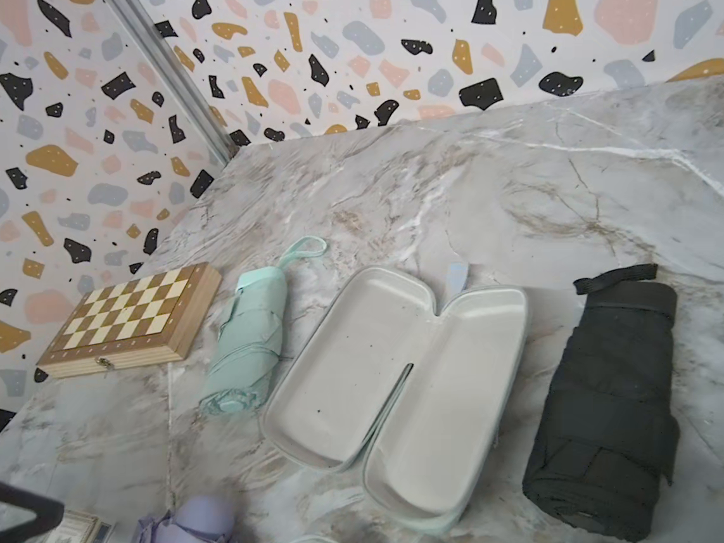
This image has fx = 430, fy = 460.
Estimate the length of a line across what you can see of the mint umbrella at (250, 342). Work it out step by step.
Physical span: about 19.2 cm
Edges: (222, 413), (289, 248)
Span in pixels = sqrt((289 - 222)^2 + (413 - 248)^2) = 178 px
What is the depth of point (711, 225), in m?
0.320
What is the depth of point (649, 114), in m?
0.416
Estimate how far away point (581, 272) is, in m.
0.343
